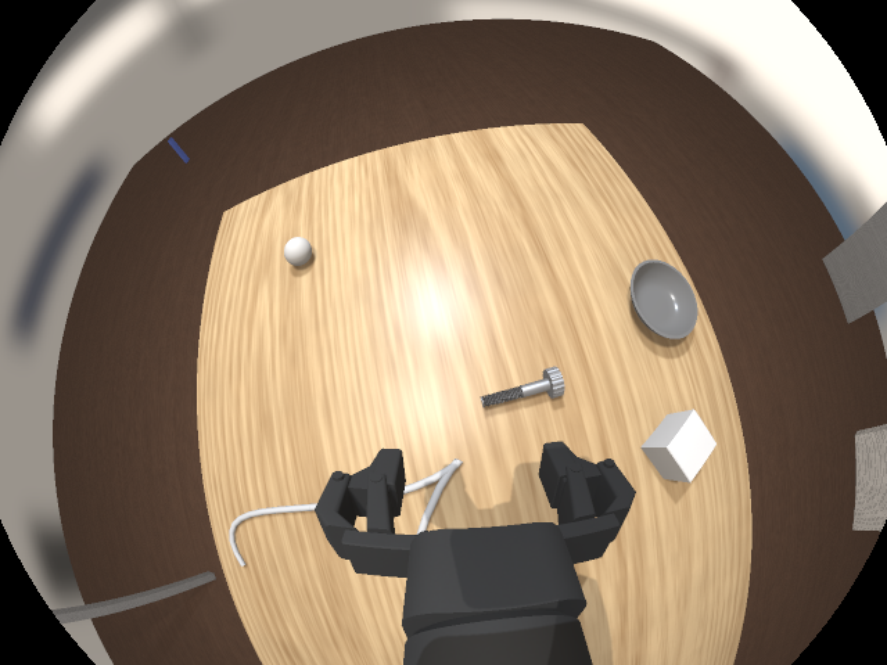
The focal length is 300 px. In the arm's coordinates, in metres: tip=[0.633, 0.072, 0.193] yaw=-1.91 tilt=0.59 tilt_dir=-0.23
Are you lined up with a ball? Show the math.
Ball: at (297, 251)
Spot straight below the gripper: (472, 450)
Gap right in the picture ~ -0.168 m
Gap up in the picture ~ 0.185 m
Picture right, in the arm's axes = (cos(yaw), sin(yaw)) = (cos(-1.91), sin(-1.91)) = (-0.333, -0.943)
Picture up, in the arm's axes = (-sin(yaw), cos(yaw)) = (0.943, -0.333)
Move = gap right * picture right + gap up * picture up = -0.168 * (-0.333, -0.943) + 0.185 * (0.943, -0.333) = (0.230, 0.097) m
Goal = tip + move = (0.633, 0.072) + (0.230, 0.097) = (0.863, 0.169) m
Distance to move = sqrt(0.230**2 + 0.097**2) = 0.250 m
Lined up (within 0.02 m)? 0.250 >= 0.02, so no
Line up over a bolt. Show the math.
Bolt: at (549, 384)
Spot straight below the gripper: (472, 450)
Gap right in the picture ~ 0.061 m
Gap up in the picture ~ 0.048 m
Picture right, in the arm's axes = (cos(yaw), sin(yaw)) = (cos(-1.91), sin(-1.91)) = (-0.333, -0.943)
Picture up, in the arm's axes = (-sin(yaw), cos(yaw)) = (0.943, -0.333)
Move = gap right * picture right + gap up * picture up = 0.061 * (-0.333, -0.943) + 0.048 * (0.943, -0.333) = (0.025, -0.074) m
Goal = tip + move = (0.633, 0.072) + (0.025, -0.074) = (0.658, -0.002) m
Distance to move = sqrt(0.025**2 + (-0.074)**2) = 0.078 m
Lined up before the move (within 0.02 m)? 0.078 >= 0.02, so no
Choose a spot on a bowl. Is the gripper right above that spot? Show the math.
Bowl: at (663, 299)
Spot straight below the gripper: (472, 450)
Gap right in the picture ~ 0.200 m
Gap up in the picture ~ 0.122 m
Picture right, in the arm's axes = (cos(yaw), sin(yaw)) = (cos(-1.91), sin(-1.91)) = (-0.333, -0.943)
Picture up, in the arm's axes = (-sin(yaw), cos(yaw)) = (0.943, -0.333)
Move = gap right * picture right + gap up * picture up = 0.200 * (-0.333, -0.943) + 0.122 * (0.943, -0.333) = (0.048, -0.229) m
Goal = tip + move = (0.633, 0.072) + (0.048, -0.229) = (0.681, -0.157) m
Distance to move = sqrt(0.048**2 + (-0.229)**2) = 0.234 m
Lined up (within 0.02 m)? 0.234 >= 0.02, so no
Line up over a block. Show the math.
Block: at (679, 446)
Spot straight below the gripper: (472, 450)
Gap right in the picture ~ 0.159 m
Gap up in the picture ~ -0.015 m
Picture right, in the arm's axes = (cos(yaw), sin(yaw)) = (cos(-1.91), sin(-1.91)) = (-0.333, -0.943)
Picture up, in the arm's axes = (-sin(yaw), cos(yaw)) = (0.943, -0.333)
Move = gap right * picture right + gap up * picture up = 0.159 * (-0.333, -0.943) + (-0.015) * (0.943, -0.333) = (-0.067, -0.145) m
Goal = tip + move = (0.633, 0.072) + (-0.067, -0.145) = (0.566, -0.073) m
Distance to move = sqrt((-0.067)**2 + (-0.145)**2) = 0.160 m
Lined up before the move (within 0.02 m)? 0.160 >= 0.02, so no
